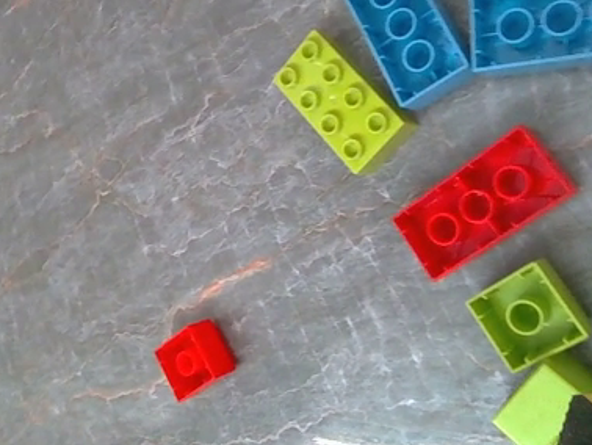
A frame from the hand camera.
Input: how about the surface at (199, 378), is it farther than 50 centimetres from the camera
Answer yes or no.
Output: No
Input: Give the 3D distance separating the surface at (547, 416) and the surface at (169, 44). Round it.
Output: 27 centimetres
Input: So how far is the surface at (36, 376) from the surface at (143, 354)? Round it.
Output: 11 centimetres
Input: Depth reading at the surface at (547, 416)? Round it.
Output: 23 centimetres
